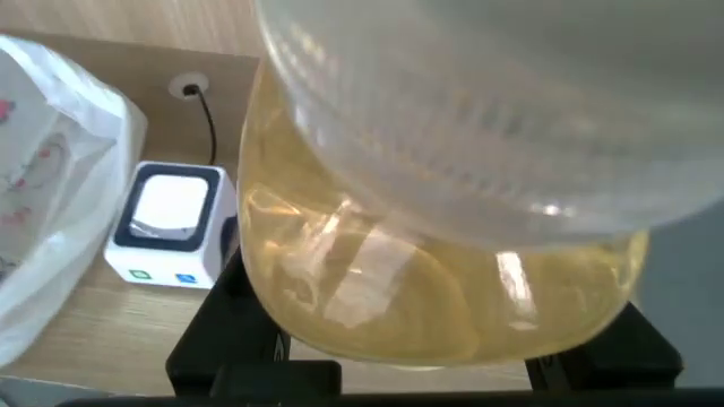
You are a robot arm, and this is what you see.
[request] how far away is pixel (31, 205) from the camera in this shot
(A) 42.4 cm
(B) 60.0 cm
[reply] A
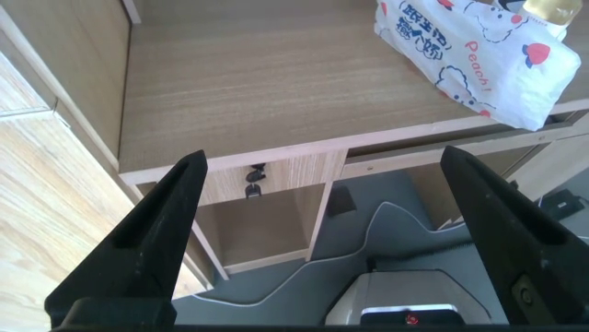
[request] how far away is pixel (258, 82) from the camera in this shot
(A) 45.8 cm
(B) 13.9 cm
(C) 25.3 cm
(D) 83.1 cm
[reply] A
